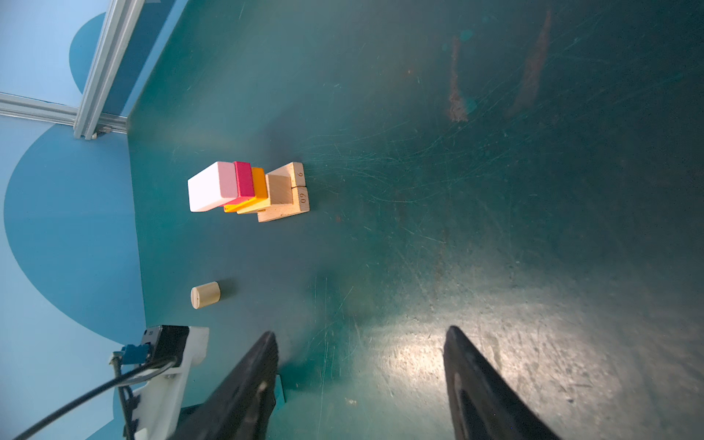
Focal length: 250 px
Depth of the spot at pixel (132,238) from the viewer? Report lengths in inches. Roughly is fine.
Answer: 25 inches.
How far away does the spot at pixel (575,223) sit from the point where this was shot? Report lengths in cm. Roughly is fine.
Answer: 14 centimetres.
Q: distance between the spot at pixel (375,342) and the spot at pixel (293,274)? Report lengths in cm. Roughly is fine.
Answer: 12 centimetres.
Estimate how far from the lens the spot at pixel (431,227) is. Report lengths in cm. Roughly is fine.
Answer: 19 centimetres.
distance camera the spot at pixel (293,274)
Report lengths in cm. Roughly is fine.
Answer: 28 centimetres.
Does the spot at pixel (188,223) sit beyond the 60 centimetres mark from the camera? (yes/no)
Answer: No.
